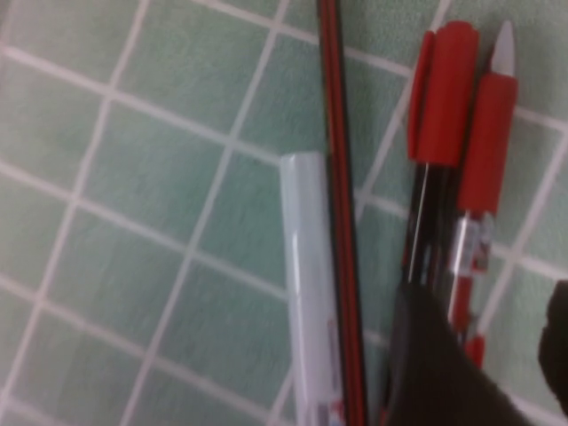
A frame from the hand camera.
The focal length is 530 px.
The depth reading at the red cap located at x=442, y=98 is 16.2 centimeters.
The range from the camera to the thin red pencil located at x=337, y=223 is 17.6 centimeters.
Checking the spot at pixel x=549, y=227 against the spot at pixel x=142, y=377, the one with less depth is the spot at pixel x=549, y=227.
